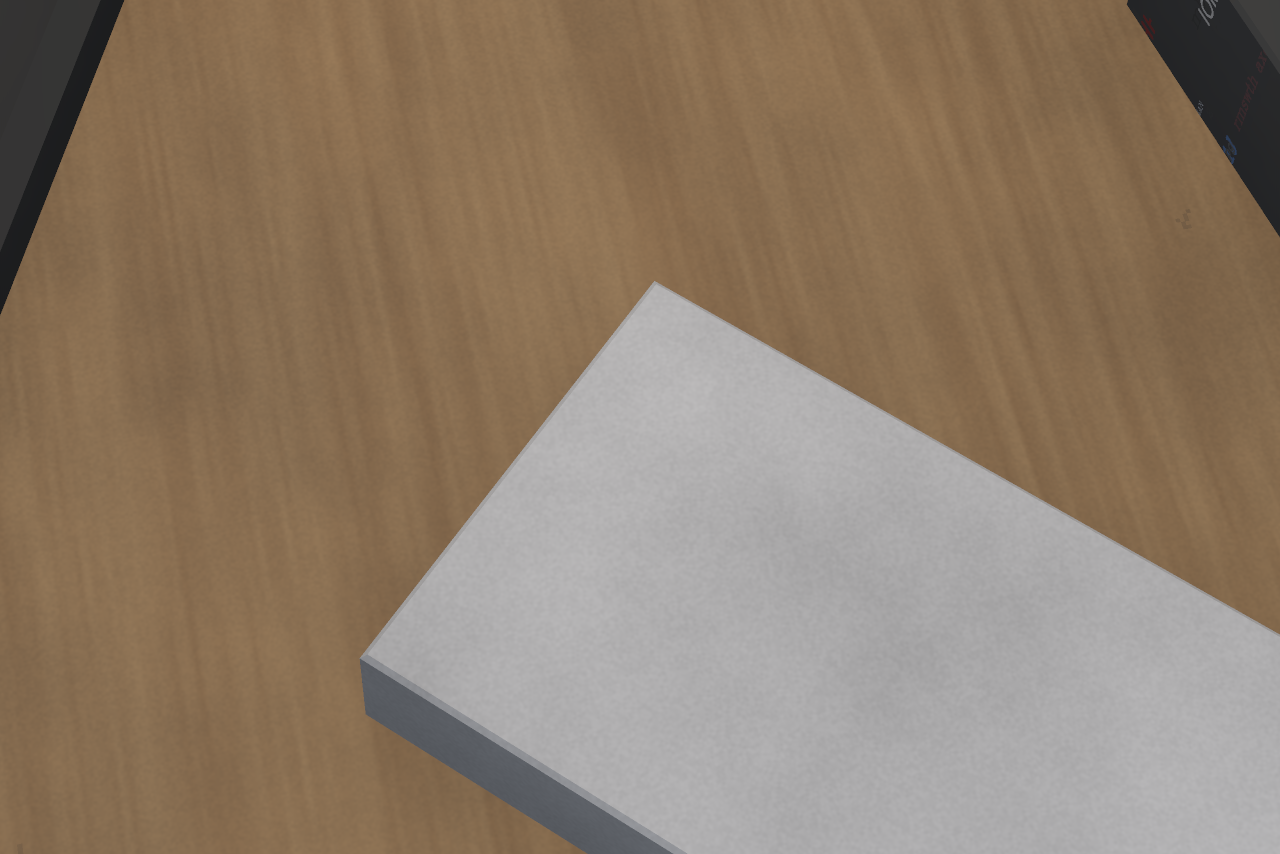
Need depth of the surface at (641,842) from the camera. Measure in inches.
around 15.2 in
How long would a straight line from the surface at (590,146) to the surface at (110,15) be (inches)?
around 3.3 in
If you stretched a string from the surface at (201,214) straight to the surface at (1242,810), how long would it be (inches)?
around 7.4 in
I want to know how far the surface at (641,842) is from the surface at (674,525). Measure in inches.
around 1.9 in
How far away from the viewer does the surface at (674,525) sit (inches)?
around 16.0 in
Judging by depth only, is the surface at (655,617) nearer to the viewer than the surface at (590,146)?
yep
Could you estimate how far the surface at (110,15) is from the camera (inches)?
around 18.5 in
